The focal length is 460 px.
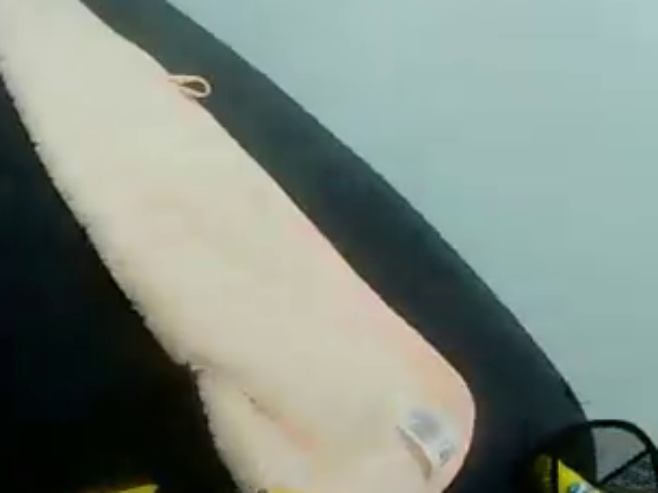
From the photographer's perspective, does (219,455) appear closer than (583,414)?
Yes

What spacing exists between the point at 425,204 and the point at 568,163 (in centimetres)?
20.2

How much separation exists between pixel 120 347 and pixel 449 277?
383 millimetres

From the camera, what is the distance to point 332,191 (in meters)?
0.44

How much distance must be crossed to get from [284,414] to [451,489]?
0.13 m

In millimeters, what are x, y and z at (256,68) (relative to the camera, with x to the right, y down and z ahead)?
(-105, -289, 690)

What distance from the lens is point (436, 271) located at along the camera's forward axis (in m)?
0.46

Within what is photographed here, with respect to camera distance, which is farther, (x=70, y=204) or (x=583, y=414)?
(x=583, y=414)

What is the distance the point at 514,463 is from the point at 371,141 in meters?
0.45

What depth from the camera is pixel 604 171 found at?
1.587 feet

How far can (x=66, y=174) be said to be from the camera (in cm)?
19.8

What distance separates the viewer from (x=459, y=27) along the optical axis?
54.0 centimetres

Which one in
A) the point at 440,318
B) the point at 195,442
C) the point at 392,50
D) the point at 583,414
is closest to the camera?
the point at 195,442

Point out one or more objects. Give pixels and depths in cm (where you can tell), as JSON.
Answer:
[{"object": "white label", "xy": [427, 435]}, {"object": "towel", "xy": [221, 260], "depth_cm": 20.7}]

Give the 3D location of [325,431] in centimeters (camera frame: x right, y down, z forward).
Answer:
(0.1, 7.1, 16.7)

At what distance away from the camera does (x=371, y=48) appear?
1.973 ft

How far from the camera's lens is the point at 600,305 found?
0.50 metres

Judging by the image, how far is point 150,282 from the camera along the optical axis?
179 mm
